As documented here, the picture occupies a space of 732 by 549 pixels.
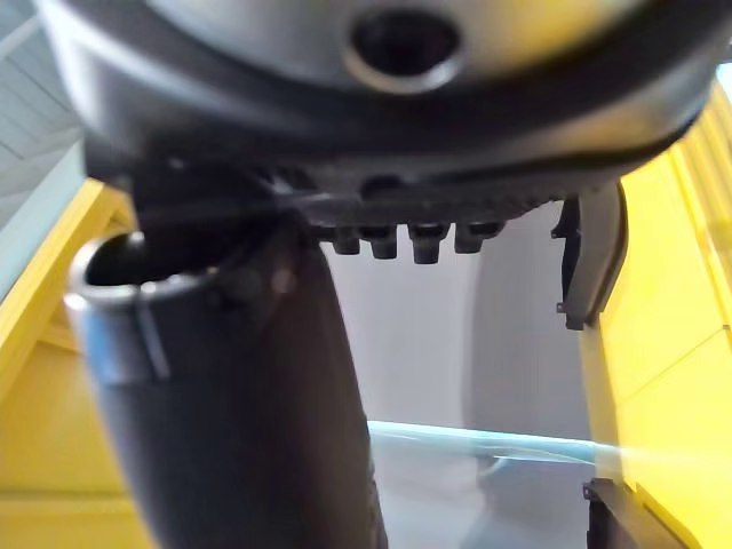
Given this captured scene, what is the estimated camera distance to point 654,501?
0.639 ft

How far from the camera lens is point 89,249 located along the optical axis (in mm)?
58

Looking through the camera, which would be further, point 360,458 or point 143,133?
point 360,458

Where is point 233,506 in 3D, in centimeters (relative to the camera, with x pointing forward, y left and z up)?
(5.5, 2.2, -3.6)

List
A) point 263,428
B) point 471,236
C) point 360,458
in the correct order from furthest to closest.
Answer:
point 471,236 > point 360,458 > point 263,428

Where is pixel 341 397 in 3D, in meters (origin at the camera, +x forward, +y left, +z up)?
(0.072, 0.007, -0.024)

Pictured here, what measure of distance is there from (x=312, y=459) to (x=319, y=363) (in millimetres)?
17

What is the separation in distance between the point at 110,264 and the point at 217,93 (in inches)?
1.28

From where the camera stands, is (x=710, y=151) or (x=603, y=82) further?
(x=710, y=151)

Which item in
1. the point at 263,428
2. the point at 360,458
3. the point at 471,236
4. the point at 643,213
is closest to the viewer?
the point at 263,428

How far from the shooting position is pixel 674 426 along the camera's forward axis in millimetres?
177

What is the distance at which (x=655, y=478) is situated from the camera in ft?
0.647

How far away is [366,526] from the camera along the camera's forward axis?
0.279 feet

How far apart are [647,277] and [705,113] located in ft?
0.298

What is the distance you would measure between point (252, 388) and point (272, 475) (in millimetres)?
16

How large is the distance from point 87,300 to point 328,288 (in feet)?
0.128

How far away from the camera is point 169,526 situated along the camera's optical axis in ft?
0.178

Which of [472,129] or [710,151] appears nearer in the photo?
[472,129]

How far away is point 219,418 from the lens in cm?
5.1

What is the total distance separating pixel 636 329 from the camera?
22.2 cm

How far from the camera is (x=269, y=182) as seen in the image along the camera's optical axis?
0.198 ft

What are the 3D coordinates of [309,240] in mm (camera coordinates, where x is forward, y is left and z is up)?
(65, 12, 7)
